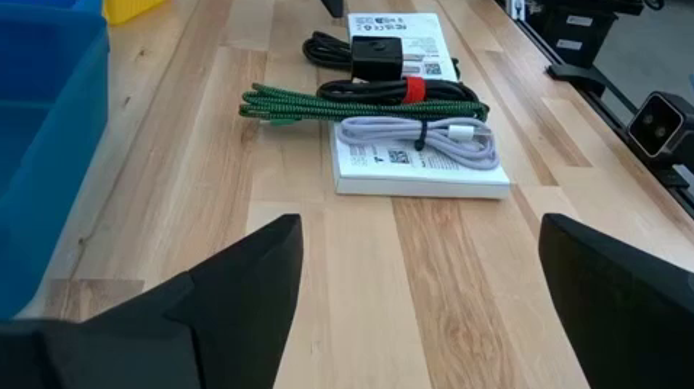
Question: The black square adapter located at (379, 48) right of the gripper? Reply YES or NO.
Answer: NO

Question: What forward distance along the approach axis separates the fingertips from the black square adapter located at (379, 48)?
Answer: About 299 millimetres along the axis.

